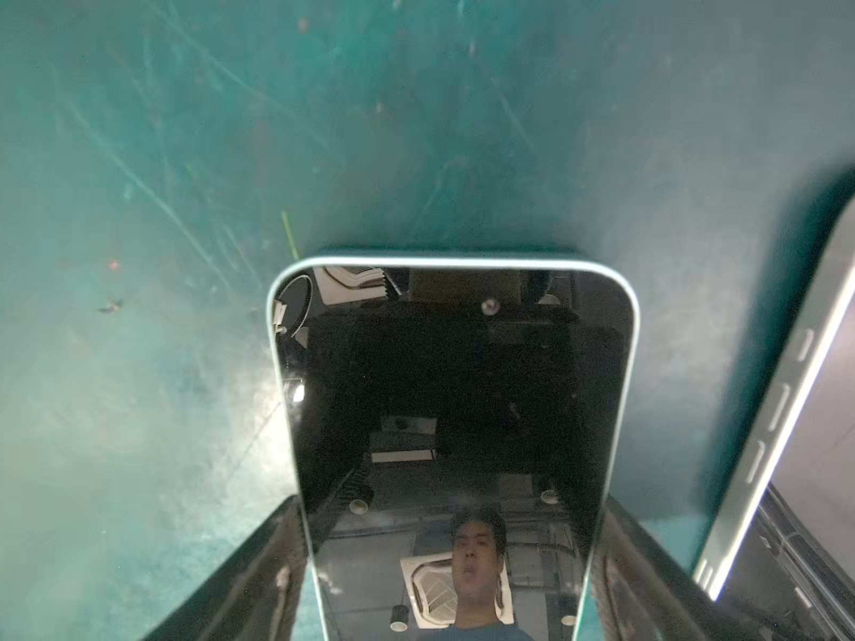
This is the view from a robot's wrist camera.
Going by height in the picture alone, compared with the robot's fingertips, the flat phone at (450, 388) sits higher.
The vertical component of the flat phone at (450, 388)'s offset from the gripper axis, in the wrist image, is 0.039 metres up.
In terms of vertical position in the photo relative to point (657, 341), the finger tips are further down.
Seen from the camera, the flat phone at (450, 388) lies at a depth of 0.077 metres.
